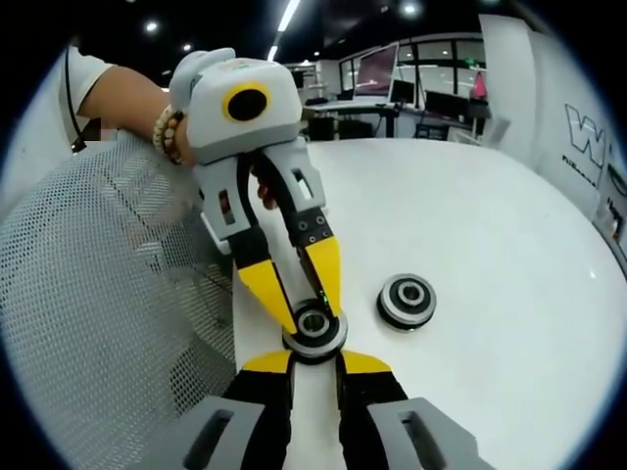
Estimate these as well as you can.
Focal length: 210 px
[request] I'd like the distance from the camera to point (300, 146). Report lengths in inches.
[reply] 5.1 in
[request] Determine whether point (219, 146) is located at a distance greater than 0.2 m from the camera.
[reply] no
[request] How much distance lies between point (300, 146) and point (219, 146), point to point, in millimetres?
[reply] 54 mm
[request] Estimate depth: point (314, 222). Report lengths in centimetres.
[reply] 12.5 cm
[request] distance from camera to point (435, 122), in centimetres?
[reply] 144.3 cm
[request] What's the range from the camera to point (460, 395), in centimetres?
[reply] 8.6 cm
